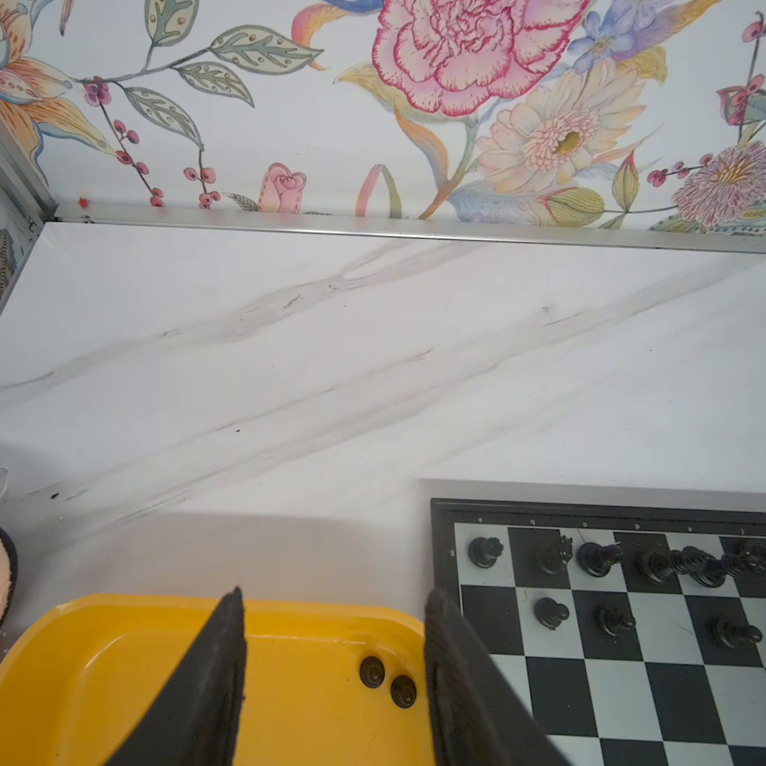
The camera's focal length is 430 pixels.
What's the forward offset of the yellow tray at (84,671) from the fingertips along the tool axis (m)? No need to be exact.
0.10
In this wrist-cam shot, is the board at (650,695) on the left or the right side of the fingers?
right
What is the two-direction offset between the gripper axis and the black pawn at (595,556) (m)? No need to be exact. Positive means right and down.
(0.17, 0.13)
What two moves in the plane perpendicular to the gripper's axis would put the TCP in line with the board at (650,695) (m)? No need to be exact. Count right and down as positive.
(0.19, 0.18)
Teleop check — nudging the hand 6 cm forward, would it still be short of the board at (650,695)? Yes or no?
Yes
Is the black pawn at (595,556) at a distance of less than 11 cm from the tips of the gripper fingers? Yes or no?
No
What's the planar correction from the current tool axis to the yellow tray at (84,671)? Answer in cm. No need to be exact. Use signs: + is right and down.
(-15, 19)
